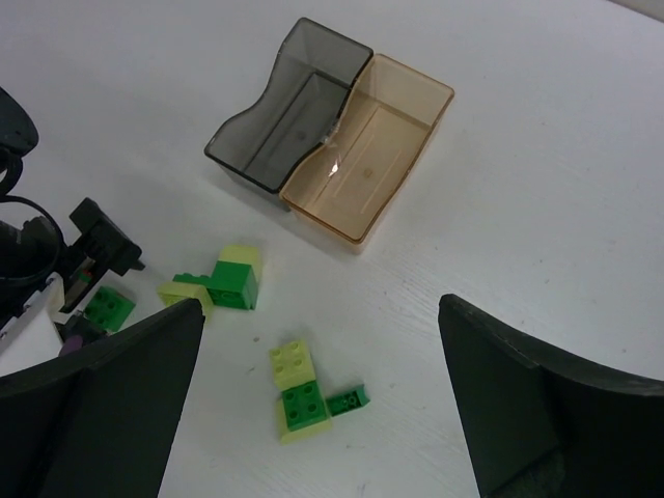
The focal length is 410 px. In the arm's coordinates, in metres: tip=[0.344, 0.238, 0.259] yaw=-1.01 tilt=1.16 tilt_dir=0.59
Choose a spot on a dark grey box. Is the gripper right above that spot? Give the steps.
Dark grey box: pixel (289, 126)
Going straight down, the gripper lands at: (347, 344)
Error right in the picture ≈ -0.055 m
Error up in the picture ≈ 0.220 m
Picture right, in the arm's axes = (cos(yaw), sin(yaw)) = (cos(-1.01), sin(-1.01)) = (0.532, -0.847)
Picture up, in the arm's axes = (-sin(yaw), cos(yaw)) = (0.847, 0.532)
Move = error right × picture right + error up × picture up = -0.055 × (0.532, -0.847) + 0.220 × (0.847, 0.532) = (0.157, 0.164) m
Target = tip + move = (0.344, 0.238) + (0.157, 0.164) = (0.501, 0.402) m
Distance to move = √(0.157² + 0.164²) = 0.227 m
Lined up (within 0.02 m)? 0.227 ≥ 0.02, so no
